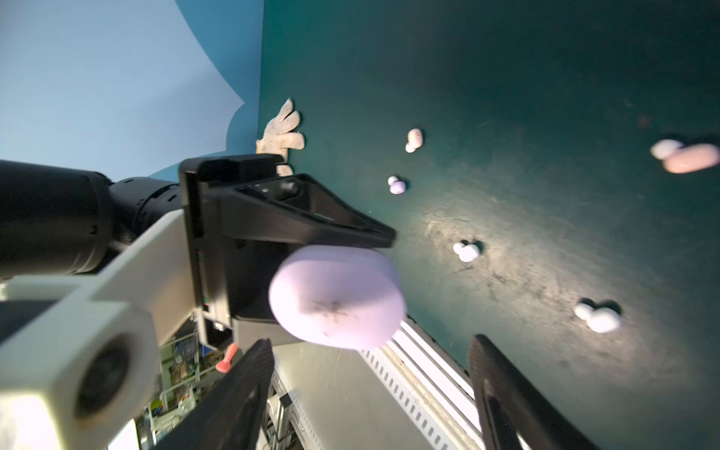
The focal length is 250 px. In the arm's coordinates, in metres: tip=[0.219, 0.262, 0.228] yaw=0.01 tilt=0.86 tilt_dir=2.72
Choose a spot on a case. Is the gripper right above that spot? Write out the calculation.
Case: at (336, 298)
Where the gripper would land: (381, 334)
Error right in the image: about -0.013 m
Error up in the image: about 0.014 m
Image right, in the arm's axes = (cos(yaw), sin(yaw)) = (cos(0.01), sin(0.01)) = (1.000, 0.010)
Image up, in the arm's axes = (-sin(yaw), cos(yaw)) = (-0.010, 1.000)
Move = error right * image right + error up * image up = -0.013 * (1.000, 0.010) + 0.014 * (-0.010, 1.000) = (-0.013, 0.014) m
New position = tip + move = (0.219, 0.262) + (-0.013, 0.014) = (0.206, 0.276) m
Distance to move = sqrt((-0.013)^2 + 0.014^2) = 0.019 m
Lined up (within 0.02 m)? 0.019 < 0.02, so yes
